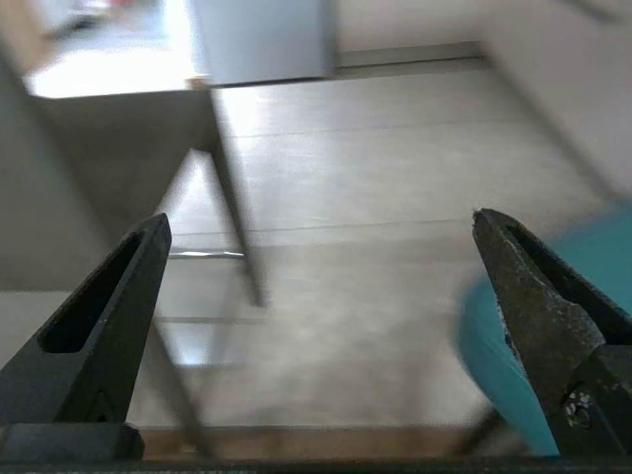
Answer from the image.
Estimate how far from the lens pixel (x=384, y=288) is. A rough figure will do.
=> about 42 inches
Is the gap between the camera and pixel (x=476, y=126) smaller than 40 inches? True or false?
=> false
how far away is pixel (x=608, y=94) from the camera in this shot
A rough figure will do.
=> about 46 inches
